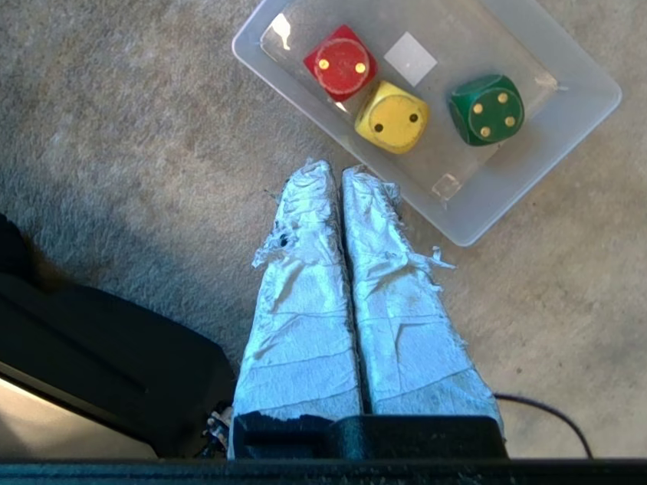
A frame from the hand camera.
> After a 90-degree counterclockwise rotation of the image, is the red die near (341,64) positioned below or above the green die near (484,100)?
Below
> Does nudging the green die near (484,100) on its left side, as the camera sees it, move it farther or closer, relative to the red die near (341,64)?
Farther
